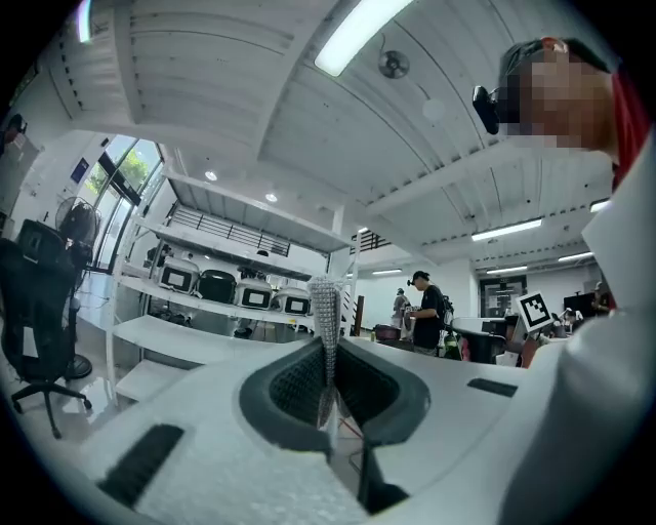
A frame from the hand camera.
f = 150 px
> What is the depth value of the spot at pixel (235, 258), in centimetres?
142.5 cm.
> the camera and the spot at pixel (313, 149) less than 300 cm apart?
Yes.
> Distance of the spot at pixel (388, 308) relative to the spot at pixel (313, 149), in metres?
4.884 m.
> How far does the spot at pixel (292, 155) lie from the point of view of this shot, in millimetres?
1837 mm.
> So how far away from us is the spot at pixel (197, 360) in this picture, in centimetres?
74.7 cm.
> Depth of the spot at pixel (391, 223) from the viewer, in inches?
120.0 in.
